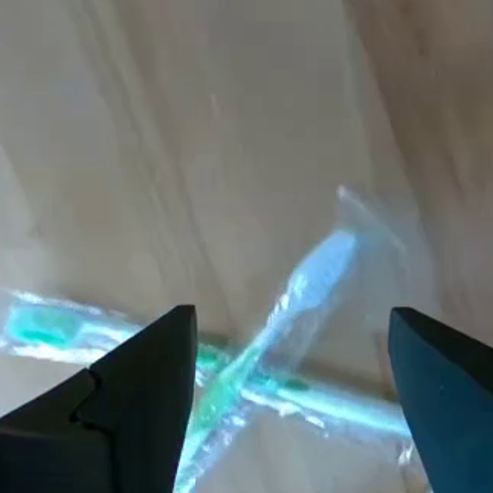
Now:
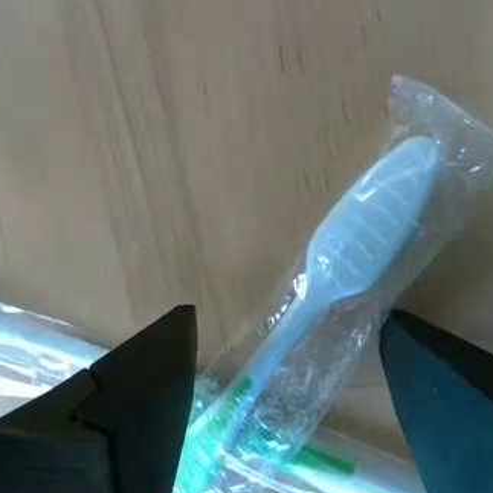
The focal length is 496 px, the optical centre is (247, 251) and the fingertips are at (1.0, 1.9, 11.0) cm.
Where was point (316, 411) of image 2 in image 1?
[295, 361]
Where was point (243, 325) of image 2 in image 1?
[249, 320]
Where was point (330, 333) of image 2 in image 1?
[300, 323]
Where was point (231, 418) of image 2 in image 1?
[245, 368]
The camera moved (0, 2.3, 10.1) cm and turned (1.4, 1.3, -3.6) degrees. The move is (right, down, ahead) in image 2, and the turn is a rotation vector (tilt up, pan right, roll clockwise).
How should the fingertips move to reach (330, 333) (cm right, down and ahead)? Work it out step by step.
Same point in image 1: (300, 323)
Lens distortion: small
With the camera's turn undone = (300, 323) rotated by (-1.4, -1.3, 3.6) degrees = (284, 338)
Disparity in x = 284 - 330 = -46 px
Pixels from centre = 284 - 247 = 37 px
Depth = (focal length · move right - pixels from centre · move ahead) / disparity = (496 · 0 - 37 · 10.1) / (-46) = (0 - 373.7) / (-46) = -373.7 / (-46) = 8.1 cm
Right of the camera = (x - centre x) · depth / focal length = (330 - 247) · 8.1 / 496 = 1.4 cm
Down from the camera = (y - centre y) · depth / focal length = (333 - 251) · 8.1 / 496 = 1.3 cm
From the fingertips = (right, down, depth) - fingertips = (1.4, 1.3, 8.1) - (1.0, 1.9, 11.0) = (0.4, -0.6, -2.9) cm
Is that point where the fingertips would close? maybe
